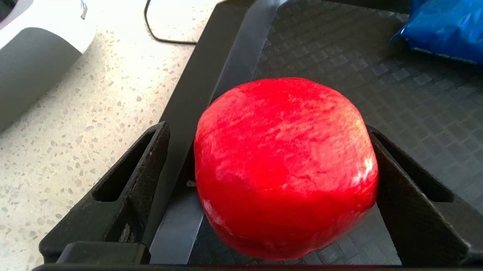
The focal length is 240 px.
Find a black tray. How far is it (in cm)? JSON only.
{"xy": [396, 90], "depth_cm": 17.3}
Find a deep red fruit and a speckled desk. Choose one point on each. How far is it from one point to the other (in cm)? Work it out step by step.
Deep red fruit: at (285, 165), depth ≈ 8.0 cm
Speckled desk: at (83, 124), depth ≈ 18.6 cm
Offset across the image ≈ 13.7 cm
Depth offset = 18.6 - 8.0 = 10.6 cm
Total distance = √(offset across the image² + depth offset²) = √(13.7² + 10.6²) = 17.3 cm
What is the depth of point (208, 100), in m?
0.15
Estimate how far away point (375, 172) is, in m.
0.09
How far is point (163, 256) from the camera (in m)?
0.13
